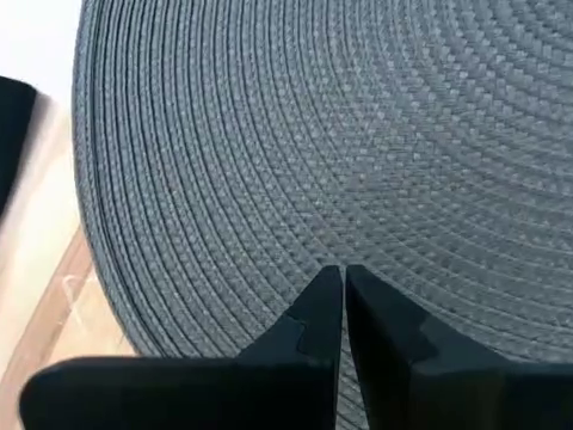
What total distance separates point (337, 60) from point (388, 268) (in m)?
0.07

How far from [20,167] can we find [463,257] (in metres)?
0.17

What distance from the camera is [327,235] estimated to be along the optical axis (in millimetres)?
125

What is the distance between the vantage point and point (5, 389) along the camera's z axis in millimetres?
151

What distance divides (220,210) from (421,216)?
66mm

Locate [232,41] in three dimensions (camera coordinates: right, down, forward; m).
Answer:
(-0.020, -0.064, 0.143)

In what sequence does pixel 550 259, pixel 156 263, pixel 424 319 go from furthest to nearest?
pixel 156 263
pixel 550 259
pixel 424 319

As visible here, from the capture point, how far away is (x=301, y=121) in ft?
0.43

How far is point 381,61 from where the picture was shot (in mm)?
128

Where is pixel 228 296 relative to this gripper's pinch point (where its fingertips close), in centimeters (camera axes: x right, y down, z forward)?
(-3.2, 0.6, 1.9)

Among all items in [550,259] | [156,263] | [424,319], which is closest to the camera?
[424,319]

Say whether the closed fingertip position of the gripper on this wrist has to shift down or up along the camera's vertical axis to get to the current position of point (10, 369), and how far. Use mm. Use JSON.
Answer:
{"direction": "down", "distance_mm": 40}

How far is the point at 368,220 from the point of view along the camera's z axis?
123mm

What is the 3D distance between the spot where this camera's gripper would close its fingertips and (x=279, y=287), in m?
0.02

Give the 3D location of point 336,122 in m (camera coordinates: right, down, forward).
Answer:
(0.017, -0.031, 0.129)

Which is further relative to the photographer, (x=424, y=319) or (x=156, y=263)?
(x=156, y=263)

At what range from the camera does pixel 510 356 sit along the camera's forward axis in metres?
0.11

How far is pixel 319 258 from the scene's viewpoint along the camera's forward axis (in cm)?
12.4

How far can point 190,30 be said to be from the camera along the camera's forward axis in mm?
147

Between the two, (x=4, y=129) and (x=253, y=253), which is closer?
(x=253, y=253)

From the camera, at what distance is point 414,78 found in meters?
0.12

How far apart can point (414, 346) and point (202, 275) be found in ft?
0.28

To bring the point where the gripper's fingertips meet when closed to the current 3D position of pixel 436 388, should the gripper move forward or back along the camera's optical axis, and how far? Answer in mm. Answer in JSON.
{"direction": "back", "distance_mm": 63}

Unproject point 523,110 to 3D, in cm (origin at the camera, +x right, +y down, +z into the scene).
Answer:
(7.2, -3.2, 11.6)

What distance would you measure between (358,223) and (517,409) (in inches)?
3.57

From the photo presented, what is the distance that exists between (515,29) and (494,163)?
0.142 feet
